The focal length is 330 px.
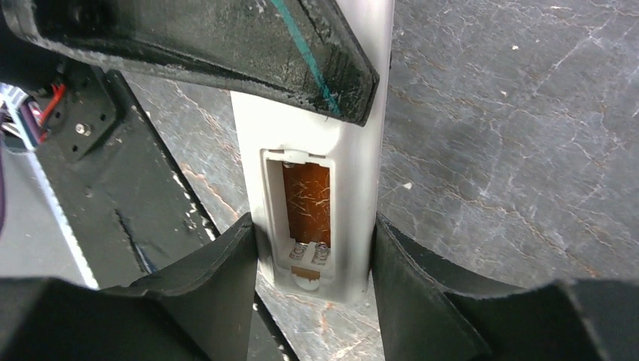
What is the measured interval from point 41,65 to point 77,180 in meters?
0.098

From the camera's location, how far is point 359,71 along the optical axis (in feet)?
0.252

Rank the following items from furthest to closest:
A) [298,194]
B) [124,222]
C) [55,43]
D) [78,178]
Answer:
[78,178] → [124,222] → [298,194] → [55,43]

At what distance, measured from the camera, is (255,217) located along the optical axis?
124 mm

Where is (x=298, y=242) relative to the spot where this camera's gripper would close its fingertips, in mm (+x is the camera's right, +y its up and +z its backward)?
(-7, -7, 19)

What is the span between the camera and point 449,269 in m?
0.082

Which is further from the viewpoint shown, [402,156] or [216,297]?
[402,156]

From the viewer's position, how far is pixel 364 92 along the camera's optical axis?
3.12 inches

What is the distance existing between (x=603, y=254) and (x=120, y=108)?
0.343 m

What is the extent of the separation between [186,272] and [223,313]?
0.018 metres

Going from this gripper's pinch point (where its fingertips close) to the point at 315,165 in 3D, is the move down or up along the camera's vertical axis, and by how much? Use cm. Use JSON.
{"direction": "up", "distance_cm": 2.2}

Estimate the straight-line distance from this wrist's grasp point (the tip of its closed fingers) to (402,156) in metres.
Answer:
0.078

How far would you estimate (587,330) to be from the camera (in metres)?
0.034

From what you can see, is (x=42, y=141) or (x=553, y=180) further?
(x=42, y=141)

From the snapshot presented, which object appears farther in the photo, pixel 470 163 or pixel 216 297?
pixel 470 163

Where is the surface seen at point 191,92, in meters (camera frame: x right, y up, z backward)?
(-0.098, 0.069, -0.253)

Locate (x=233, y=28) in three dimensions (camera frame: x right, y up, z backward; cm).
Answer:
(-2.0, 3.6, -7.7)

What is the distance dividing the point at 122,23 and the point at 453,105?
16.7 centimetres

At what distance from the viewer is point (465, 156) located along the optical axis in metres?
0.185

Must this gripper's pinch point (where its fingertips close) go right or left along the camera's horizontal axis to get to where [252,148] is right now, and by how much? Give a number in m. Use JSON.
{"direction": "left", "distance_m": 0.020}

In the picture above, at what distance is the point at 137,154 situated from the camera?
0.265 m

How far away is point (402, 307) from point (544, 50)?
168 millimetres

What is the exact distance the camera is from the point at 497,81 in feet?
0.597

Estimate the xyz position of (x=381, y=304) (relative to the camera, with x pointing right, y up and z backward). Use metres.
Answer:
(0.024, -0.047, -0.123)

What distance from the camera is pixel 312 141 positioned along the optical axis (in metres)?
0.099

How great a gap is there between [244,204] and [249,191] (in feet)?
0.380

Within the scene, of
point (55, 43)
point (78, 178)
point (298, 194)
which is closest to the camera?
point (55, 43)
